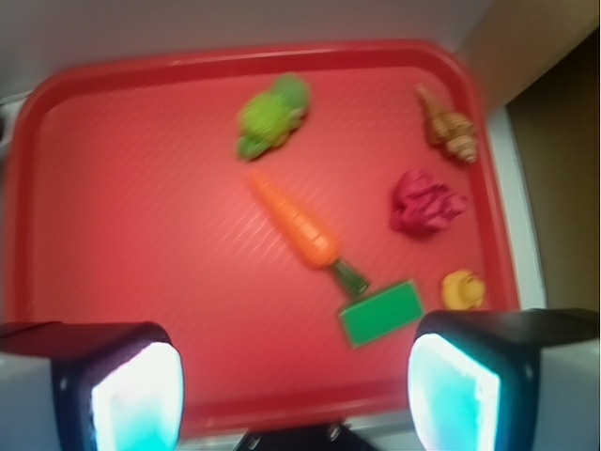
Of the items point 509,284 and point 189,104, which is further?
point 189,104

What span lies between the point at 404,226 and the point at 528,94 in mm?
167

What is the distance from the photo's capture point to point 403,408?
0.735ft

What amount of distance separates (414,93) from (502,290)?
186 mm

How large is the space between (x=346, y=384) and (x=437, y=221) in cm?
14.2

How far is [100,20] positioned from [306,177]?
204 millimetres

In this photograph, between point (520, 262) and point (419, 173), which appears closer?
point (419, 173)

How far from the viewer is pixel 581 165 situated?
0.21 m

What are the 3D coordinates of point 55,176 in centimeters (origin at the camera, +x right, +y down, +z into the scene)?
(-20.0, -4.7, 25.8)

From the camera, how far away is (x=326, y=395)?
23.1cm

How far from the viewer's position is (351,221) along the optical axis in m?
0.26

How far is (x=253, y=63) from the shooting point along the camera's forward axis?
0.27 m

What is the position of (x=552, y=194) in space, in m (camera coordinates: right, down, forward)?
(0.223, -0.029, 0.241)

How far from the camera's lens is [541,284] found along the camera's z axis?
0.26 m

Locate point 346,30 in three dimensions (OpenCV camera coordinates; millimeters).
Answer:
(52, -171, 258)

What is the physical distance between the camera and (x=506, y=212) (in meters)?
0.26

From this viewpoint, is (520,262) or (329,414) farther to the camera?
(520,262)

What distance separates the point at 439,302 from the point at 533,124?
0.18 m

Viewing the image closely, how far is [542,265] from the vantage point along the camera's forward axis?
0.26 m

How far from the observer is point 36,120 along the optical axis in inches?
10.30

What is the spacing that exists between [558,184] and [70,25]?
411 millimetres
